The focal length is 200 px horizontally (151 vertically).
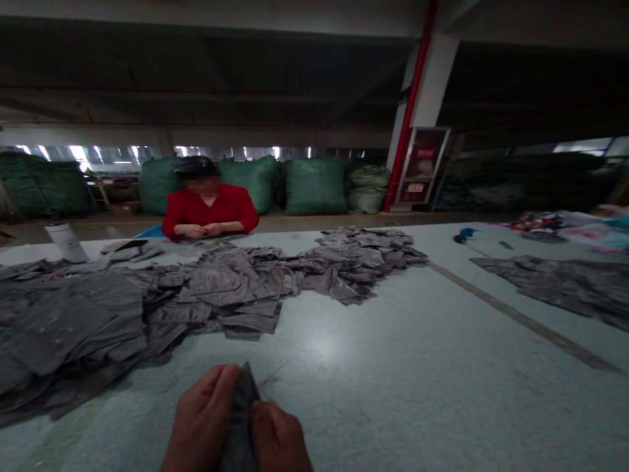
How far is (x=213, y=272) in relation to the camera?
60.8 cm

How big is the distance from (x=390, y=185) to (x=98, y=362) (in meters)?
5.651

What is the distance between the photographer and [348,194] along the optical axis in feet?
17.463

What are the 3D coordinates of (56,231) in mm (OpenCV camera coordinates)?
(-1058, -23, 698)

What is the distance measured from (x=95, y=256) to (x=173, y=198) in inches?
19.86

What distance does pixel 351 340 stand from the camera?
18.71 inches

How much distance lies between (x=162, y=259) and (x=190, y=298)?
441 millimetres

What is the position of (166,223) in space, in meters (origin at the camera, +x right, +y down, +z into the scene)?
(-0.783, -0.091, 0.972)

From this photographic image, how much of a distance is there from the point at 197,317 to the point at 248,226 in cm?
75.2

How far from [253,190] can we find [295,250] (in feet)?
12.980

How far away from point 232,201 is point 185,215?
0.891 feet

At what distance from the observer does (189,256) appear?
827 mm

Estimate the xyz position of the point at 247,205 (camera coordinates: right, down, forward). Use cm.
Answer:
(-40.0, -23.8, 114.0)

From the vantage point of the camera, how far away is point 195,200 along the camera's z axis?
1056mm

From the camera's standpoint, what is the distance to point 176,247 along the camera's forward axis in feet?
3.045

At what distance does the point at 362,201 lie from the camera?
5.153 m

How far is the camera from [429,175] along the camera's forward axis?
5410 millimetres

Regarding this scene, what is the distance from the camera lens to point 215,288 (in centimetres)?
54.7
